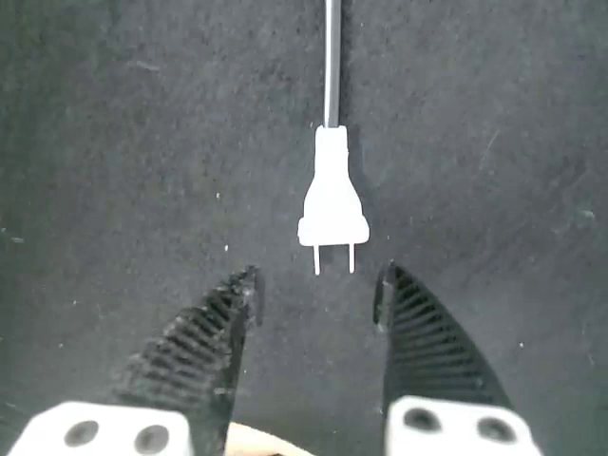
Prompt: Tell me how far into the scene the surface at (184, 223) sits, measured from the camera. I need it in centimeters.
Response: approx. 15.9 cm

Prompt: How far would I have to move to get from the surface at (461, 201) to the white two-prong plug located at (333, 208) in a straight line? I need it in centimeters.
Response: approx. 4.6 cm

Prompt: Let me check the distance from the surface at (606, 288) to the surface at (273, 387). I need it in centimeters.
Response: approx. 14.2 cm

Prompt: Tell me the distance from the camera to the white two-prong plug located at (333, 208). I need it in centimeters.
Response: approx. 15.0 cm

Prompt: Give the 3D distance separating the surface at (391, 60) and the surface at (335, 27). I need it in centimeters.
Response: approx. 2.0 cm

Prompt: Which is nearer in depth, the surface at (423, 340) or the surface at (273, 387)?
Response: the surface at (423, 340)

Prompt: What is the distance between the camera and the surface at (391, 60)? I need it in centimeters.
Response: approx. 13.4 cm

